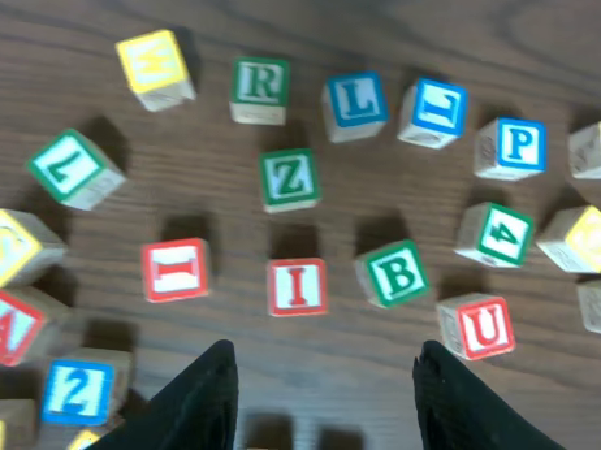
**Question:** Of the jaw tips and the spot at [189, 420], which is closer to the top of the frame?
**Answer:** the jaw tips

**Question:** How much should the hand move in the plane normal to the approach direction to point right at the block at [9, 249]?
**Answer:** 15.8 cm left, 3.6 cm down

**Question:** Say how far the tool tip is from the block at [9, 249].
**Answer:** 19.6 cm

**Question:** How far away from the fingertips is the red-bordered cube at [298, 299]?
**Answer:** 13.2 cm

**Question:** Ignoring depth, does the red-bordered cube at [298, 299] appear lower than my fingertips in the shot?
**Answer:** no

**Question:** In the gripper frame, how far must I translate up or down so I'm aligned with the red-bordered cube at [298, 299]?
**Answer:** 6.7 cm down

